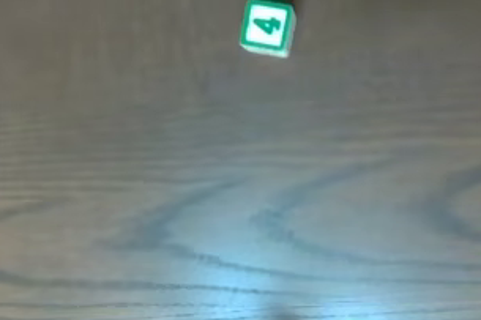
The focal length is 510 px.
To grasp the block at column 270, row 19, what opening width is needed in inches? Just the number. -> 1.2
